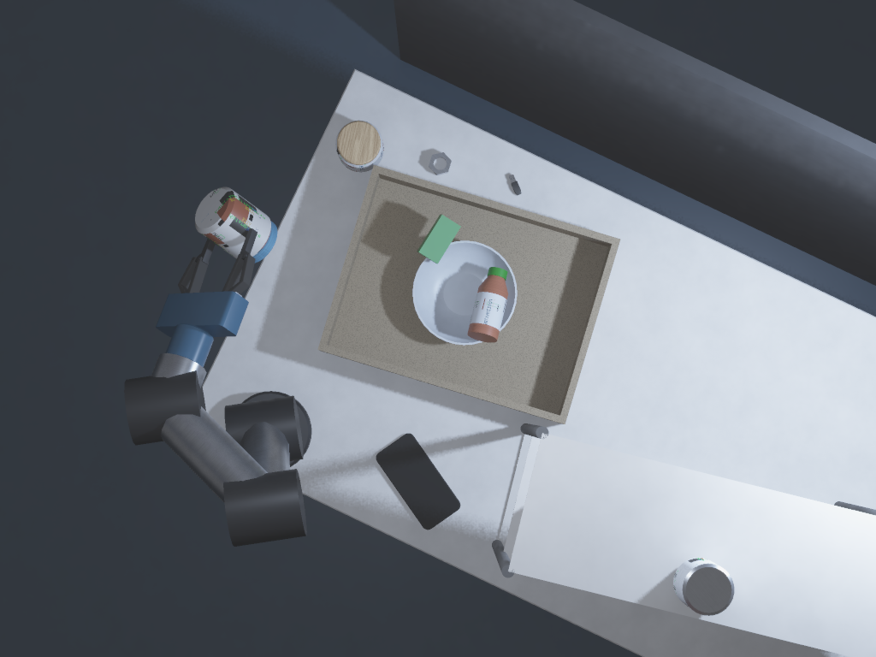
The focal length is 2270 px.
the phone at (417, 481) ↔ the jar at (359, 145) distance ... 0.5 meters
the bowl at (458, 289) to the point at (628, 550) dist ... 0.7 meters
the phone at (417, 481) observed depth ... 3.6 meters
